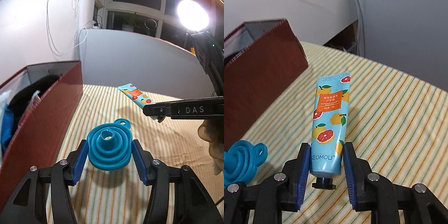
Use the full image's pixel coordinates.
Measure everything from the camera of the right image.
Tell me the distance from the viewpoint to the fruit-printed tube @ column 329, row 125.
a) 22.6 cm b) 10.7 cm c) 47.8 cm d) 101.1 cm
b

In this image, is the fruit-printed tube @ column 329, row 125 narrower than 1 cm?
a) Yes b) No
b

